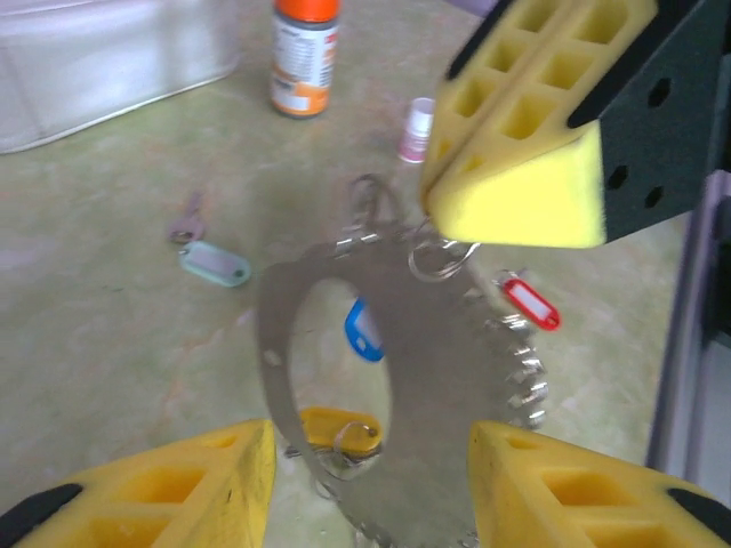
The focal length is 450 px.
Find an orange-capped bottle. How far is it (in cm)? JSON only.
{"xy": [305, 23], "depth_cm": 34.5}
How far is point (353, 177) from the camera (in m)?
0.382
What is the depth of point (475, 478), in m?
0.089
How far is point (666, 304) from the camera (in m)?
0.361
